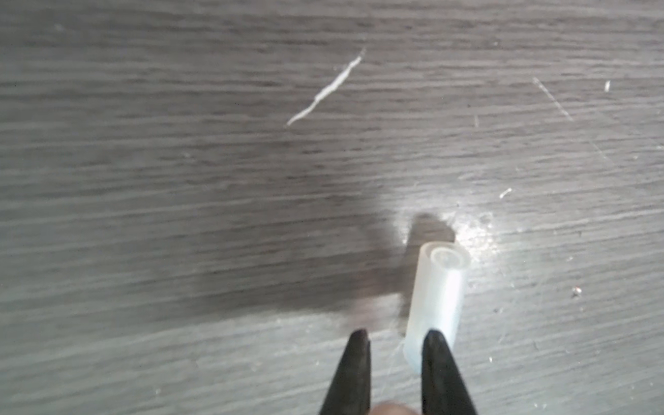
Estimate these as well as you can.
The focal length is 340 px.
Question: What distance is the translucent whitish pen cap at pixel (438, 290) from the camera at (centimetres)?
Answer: 9.8 centimetres, roughly.

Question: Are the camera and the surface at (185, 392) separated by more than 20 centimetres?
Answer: No

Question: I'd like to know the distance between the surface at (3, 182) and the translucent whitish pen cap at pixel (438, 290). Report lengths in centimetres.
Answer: About 10.5 centimetres apart.

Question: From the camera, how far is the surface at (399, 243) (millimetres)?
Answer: Its depth is about 102 millimetres.

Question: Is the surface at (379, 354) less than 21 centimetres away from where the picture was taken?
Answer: Yes

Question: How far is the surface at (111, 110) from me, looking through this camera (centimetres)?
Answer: 8.3 centimetres from the camera.

